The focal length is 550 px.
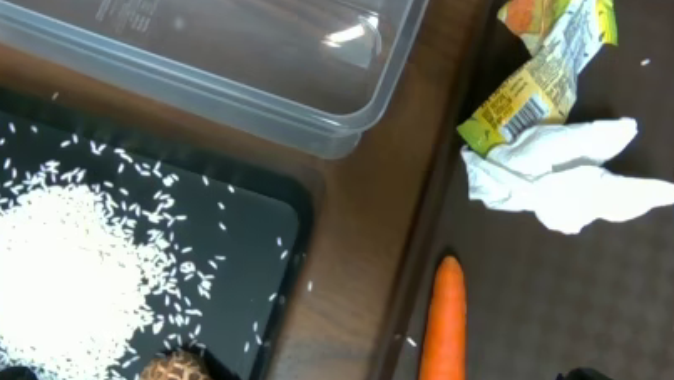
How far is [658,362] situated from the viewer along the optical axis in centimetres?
34.3

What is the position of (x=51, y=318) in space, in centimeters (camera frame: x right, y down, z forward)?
(-18.4, 8.3, 33.4)

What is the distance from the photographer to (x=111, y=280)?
341mm

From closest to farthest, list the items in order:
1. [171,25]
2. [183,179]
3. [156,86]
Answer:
1. [156,86]
2. [183,179]
3. [171,25]

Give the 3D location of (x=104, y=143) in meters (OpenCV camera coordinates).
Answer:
(-0.159, -0.032, 0.362)

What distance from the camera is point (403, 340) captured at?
0.34 m

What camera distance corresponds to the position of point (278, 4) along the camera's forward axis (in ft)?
1.27

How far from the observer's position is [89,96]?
0.37m

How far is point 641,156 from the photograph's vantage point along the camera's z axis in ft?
1.22

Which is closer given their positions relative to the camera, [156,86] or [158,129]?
[156,86]

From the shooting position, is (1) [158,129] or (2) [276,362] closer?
(2) [276,362]

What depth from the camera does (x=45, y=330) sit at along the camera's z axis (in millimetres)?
333

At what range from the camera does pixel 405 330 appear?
1.115 feet

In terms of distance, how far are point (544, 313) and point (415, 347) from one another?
0.277 ft

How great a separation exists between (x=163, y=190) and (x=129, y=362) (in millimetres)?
112

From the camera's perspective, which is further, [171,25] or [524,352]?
[171,25]

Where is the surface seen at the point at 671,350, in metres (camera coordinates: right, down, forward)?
(0.206, 0.100, 0.345)

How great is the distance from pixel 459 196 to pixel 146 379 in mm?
226

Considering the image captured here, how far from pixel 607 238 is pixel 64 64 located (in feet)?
1.26

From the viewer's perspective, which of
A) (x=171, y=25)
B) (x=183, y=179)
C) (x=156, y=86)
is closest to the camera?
(x=156, y=86)

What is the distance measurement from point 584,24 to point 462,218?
0.14 metres

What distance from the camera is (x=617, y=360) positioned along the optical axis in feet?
1.12

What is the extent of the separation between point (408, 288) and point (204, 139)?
16.7cm
